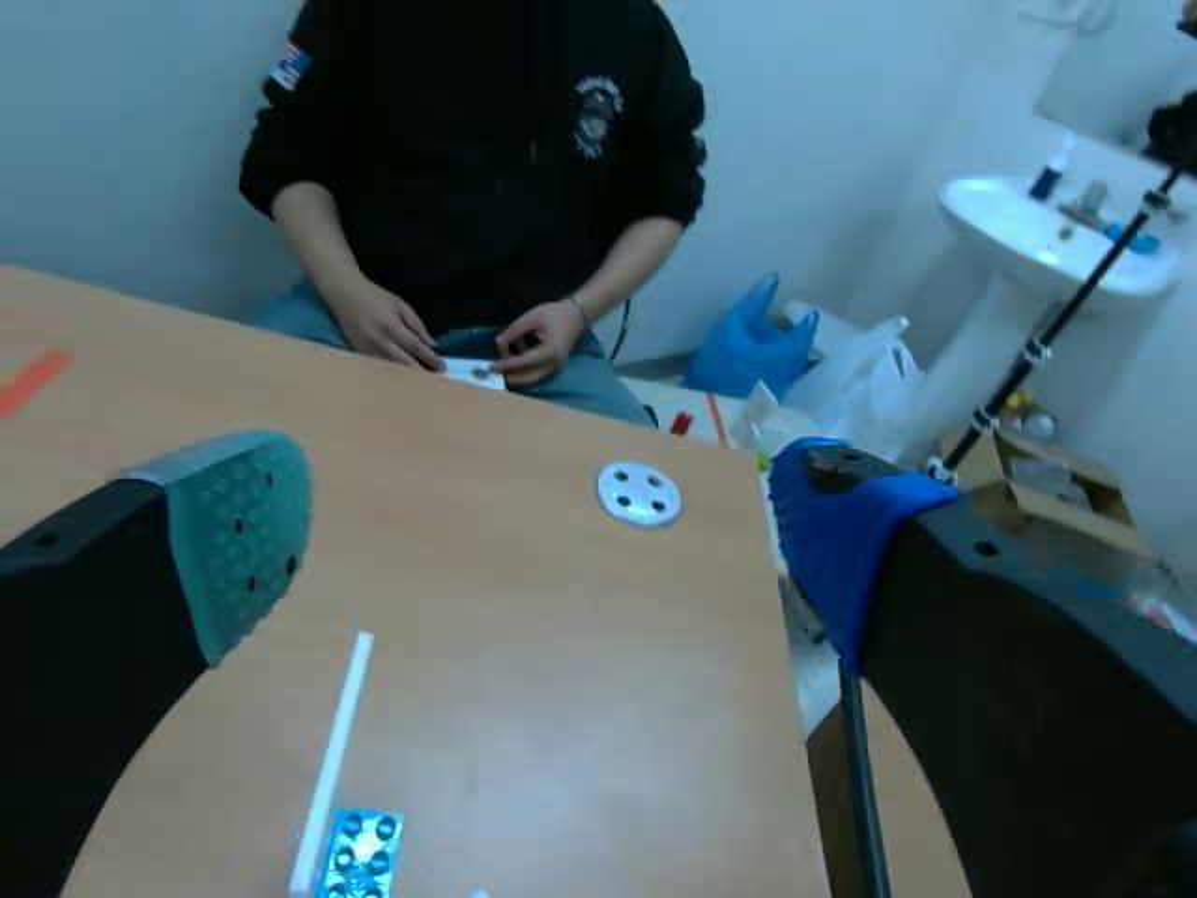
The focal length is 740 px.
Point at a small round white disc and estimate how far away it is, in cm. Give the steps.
Position in the image: (638, 494)
Endpoints: (596, 480), (680, 508)
Apparent span = sqrt((680 - 596)^2 + (508 - 480)^2) = 89 px
Actual span: about 7.3 cm
Depth = focal length * actual span / apparent span = 740 * 7.3 / 89 = 60.7 cm
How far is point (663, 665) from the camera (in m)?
0.491
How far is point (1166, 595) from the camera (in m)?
1.676
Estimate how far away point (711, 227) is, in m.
1.869
